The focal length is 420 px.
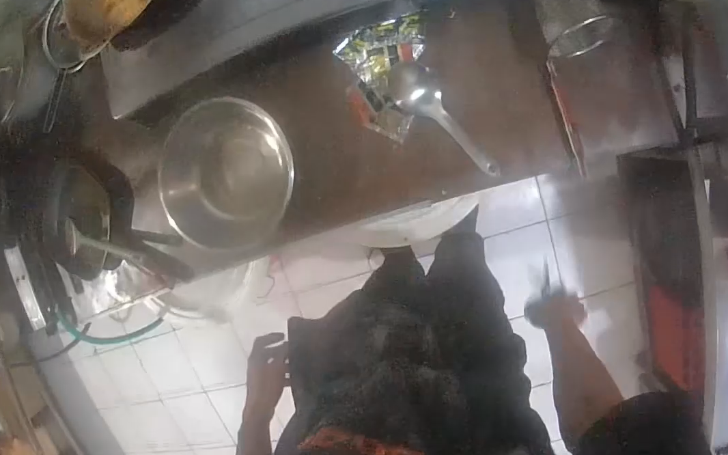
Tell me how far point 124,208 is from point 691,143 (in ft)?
3.607

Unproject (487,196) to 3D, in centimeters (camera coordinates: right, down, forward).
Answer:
(38.6, -10.1, 128.6)

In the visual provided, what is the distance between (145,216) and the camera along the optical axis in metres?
0.777

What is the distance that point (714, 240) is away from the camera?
1.954 feet

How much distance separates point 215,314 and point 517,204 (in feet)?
3.157

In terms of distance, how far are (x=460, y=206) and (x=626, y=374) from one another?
942 mm

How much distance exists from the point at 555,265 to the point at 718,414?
2.388 ft

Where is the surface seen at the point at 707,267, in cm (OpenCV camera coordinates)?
(66.8, 6.2, 62.2)

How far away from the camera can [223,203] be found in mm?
723

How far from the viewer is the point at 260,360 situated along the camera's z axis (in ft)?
1.940

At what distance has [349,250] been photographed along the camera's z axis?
4.604 ft

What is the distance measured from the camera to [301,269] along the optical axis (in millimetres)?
1422

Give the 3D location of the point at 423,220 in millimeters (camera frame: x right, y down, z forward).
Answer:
(127, -16, 905)

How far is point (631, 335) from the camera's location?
1176 millimetres

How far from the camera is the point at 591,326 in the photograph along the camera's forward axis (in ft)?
4.240

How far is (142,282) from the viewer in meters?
0.796
